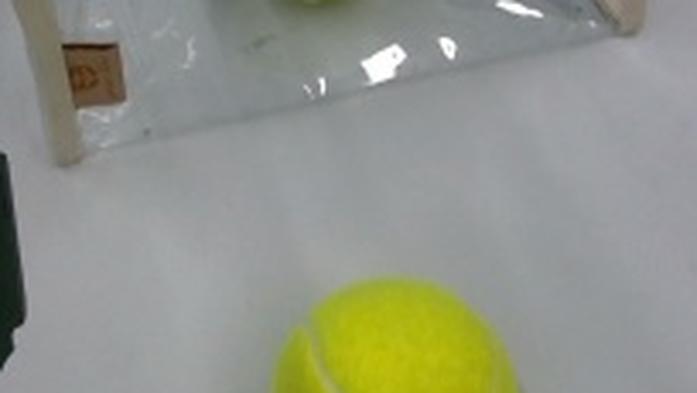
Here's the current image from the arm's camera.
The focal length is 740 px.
point (x=169, y=80) range from camera	29.1 centimeters
point (x=466, y=11) range from camera	32.3 centimeters
point (x=220, y=343) range from camera	24.4 centimeters
point (x=384, y=357) range from camera	18.3 centimeters
point (x=230, y=271) range from camera	25.6 centimeters
point (x=695, y=131) range from camera	30.2 centimeters
